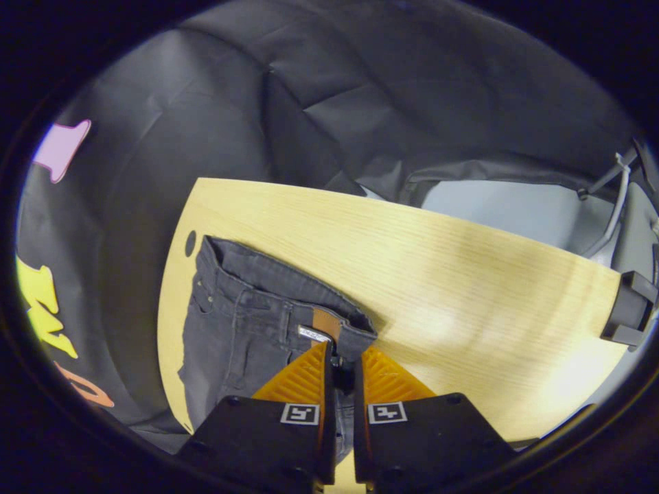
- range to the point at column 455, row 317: 14.2 centimeters
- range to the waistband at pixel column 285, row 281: 20.8 centimeters
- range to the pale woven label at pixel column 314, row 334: 16.9 centimeters
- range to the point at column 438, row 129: 62.1 centimeters
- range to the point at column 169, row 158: 40.1 centimeters
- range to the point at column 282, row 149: 63.0 centimeters
